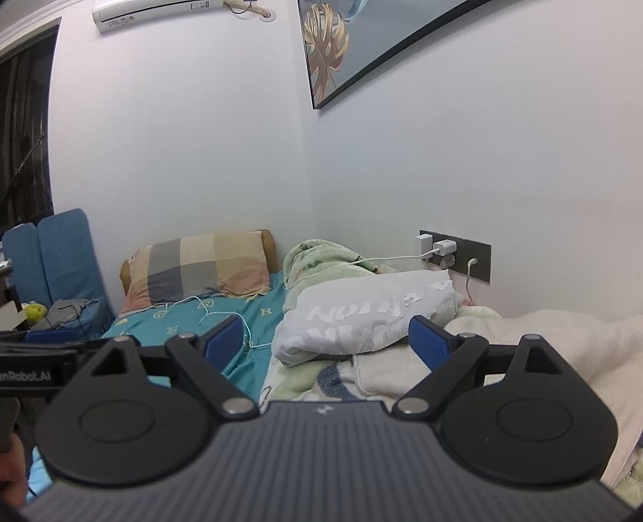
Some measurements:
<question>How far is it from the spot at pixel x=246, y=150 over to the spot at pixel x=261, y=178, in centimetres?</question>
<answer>Around 18.3 centimetres</answer>
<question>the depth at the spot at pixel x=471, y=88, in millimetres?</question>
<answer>Around 543 millimetres</answer>
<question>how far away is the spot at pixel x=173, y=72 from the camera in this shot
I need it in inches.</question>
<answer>Around 52.2 inches</answer>
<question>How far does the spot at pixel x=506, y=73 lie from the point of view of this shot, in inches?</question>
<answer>Around 17.5 inches</answer>
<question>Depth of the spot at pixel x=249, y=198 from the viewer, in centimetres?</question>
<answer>Around 160.1 centimetres</answer>
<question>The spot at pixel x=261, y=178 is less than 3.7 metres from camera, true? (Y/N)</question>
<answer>Y</answer>
